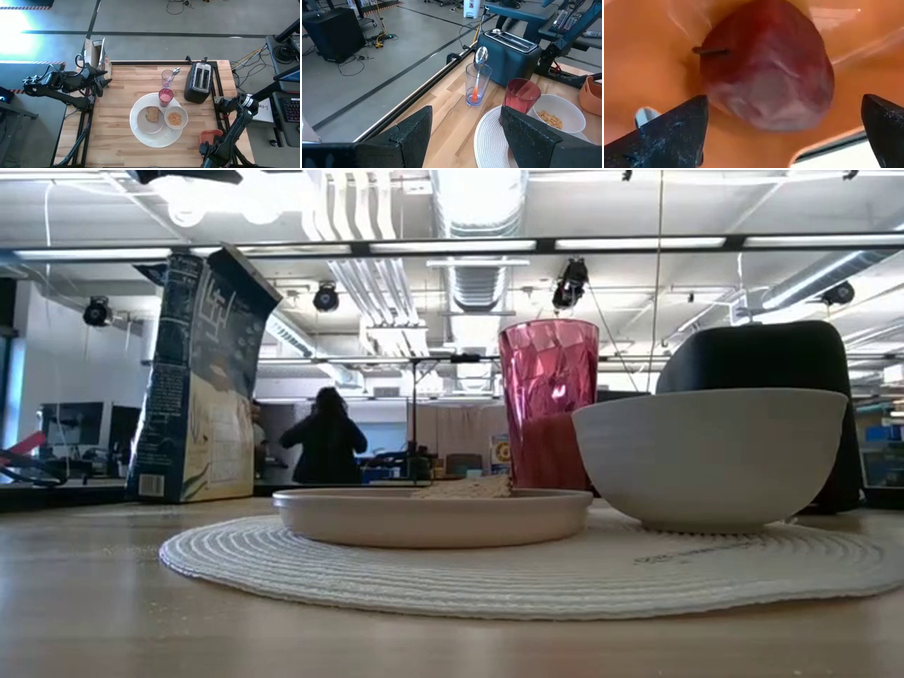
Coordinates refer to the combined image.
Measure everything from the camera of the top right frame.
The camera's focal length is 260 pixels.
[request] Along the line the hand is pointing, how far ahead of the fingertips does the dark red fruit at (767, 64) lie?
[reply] 0.016 m
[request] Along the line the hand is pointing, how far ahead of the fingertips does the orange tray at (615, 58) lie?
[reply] 0.011 m
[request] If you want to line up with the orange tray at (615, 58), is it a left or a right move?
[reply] left
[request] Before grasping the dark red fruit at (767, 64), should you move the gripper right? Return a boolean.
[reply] false
